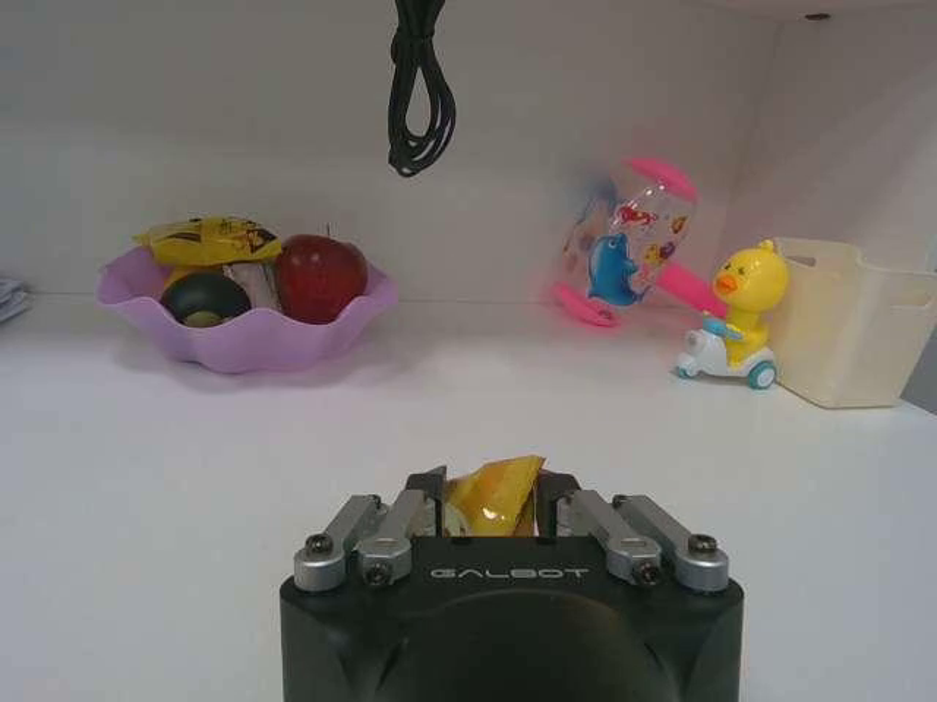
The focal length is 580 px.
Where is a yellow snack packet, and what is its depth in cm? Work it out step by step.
Pixel: (199, 242)
Edges: (149, 246), (273, 236)
Size in the image = sqrt((273 - 149)^2 + (246 - 236)^2) = 124 px
Actual size ≈ 8.7 cm
Depth = focal length * actual size / size in the image = 580 * 8.7 / 124 = 40.7 cm
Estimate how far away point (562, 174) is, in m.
0.601
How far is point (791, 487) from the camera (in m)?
0.356
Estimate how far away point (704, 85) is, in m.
0.607
